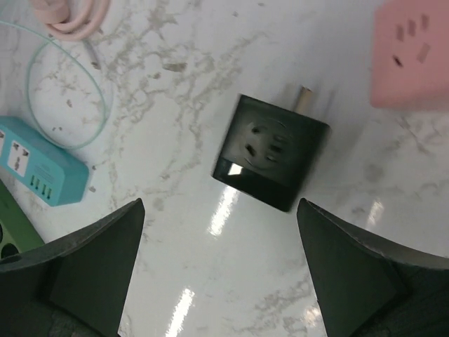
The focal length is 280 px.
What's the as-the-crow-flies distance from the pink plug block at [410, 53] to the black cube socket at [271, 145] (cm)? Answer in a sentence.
The pink plug block at [410, 53] and the black cube socket at [271, 145] are 8.4 cm apart.
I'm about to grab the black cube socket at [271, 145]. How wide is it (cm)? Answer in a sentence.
The width across the black cube socket at [271, 145] works out to 5.6 cm.
